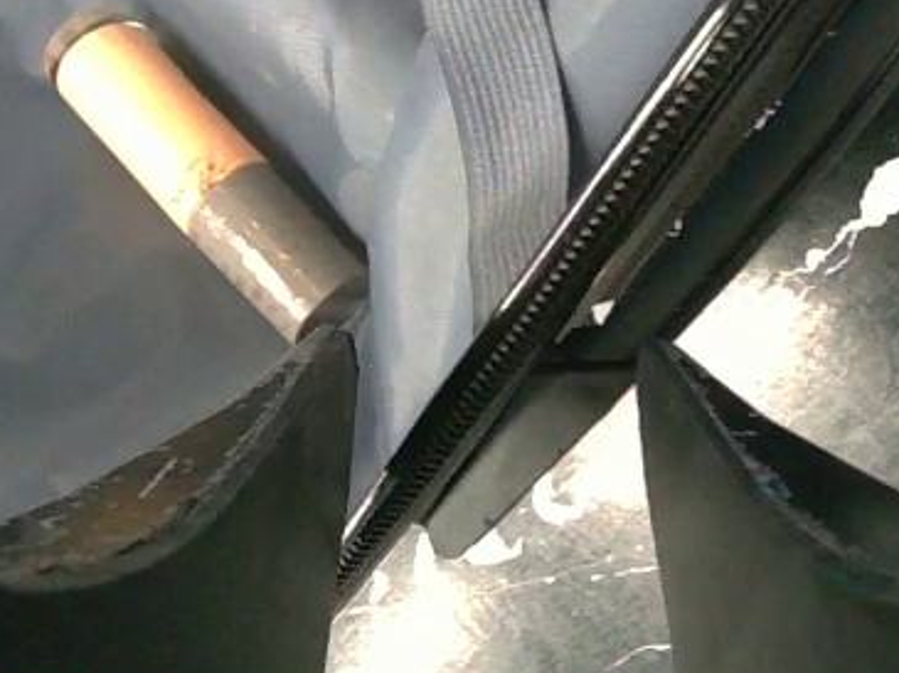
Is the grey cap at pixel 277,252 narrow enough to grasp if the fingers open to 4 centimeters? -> yep
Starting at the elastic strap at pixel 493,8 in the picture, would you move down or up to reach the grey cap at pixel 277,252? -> down
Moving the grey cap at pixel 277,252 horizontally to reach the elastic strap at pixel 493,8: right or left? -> right
